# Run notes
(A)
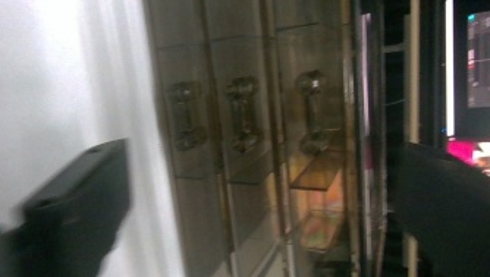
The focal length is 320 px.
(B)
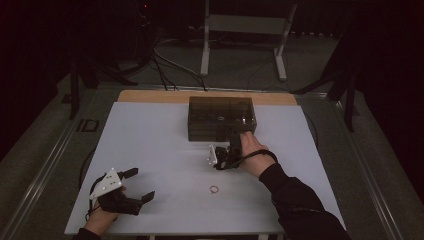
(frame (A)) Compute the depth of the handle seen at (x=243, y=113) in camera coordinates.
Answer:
0.155 meters
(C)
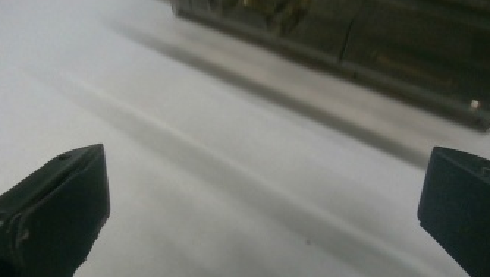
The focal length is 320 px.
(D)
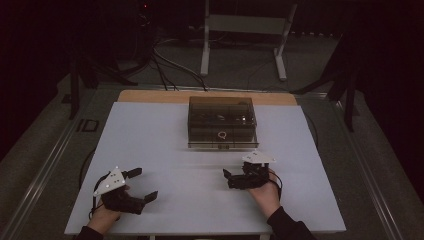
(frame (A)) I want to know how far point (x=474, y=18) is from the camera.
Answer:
1.406 meters
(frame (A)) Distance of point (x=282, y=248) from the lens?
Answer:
0.162 meters
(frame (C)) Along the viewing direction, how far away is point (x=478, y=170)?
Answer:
0.077 meters
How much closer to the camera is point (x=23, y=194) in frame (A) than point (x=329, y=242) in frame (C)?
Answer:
0.038 meters
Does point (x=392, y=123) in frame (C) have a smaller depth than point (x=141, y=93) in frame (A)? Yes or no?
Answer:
no
